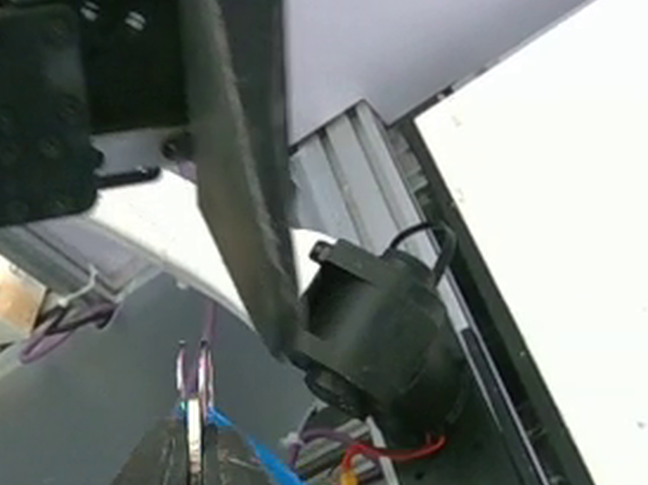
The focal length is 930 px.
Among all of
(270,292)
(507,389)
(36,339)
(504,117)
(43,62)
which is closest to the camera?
(270,292)

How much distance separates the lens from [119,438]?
29.19 inches

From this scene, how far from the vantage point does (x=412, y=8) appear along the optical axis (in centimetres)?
75.2

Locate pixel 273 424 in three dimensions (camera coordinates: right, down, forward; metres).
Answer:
(-0.037, 0.132, 0.669)

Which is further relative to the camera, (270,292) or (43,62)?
(43,62)

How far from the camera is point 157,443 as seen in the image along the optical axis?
13.0cm

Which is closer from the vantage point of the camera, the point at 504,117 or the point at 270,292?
the point at 270,292

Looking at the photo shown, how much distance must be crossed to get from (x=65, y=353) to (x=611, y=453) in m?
0.505

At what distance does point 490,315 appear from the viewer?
62.6cm

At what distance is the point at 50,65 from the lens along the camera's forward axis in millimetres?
198

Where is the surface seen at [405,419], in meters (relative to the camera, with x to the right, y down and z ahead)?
(0.048, 0.106, 0.558)

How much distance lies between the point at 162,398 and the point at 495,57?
0.392m

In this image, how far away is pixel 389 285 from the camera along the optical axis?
50.1 centimetres

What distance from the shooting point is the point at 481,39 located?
79.0 cm

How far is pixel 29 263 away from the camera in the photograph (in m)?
0.797

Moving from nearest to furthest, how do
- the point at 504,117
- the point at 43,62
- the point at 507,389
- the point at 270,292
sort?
1. the point at 270,292
2. the point at 43,62
3. the point at 507,389
4. the point at 504,117

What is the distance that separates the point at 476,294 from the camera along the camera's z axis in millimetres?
646

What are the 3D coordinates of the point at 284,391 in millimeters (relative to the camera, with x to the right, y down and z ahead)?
(-29, 110, 679)

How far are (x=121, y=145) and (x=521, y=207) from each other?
1.571ft

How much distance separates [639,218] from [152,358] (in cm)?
39.4

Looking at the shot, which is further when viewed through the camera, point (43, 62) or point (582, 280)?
point (582, 280)

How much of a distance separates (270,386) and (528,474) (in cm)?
21.3

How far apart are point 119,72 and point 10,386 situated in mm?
718
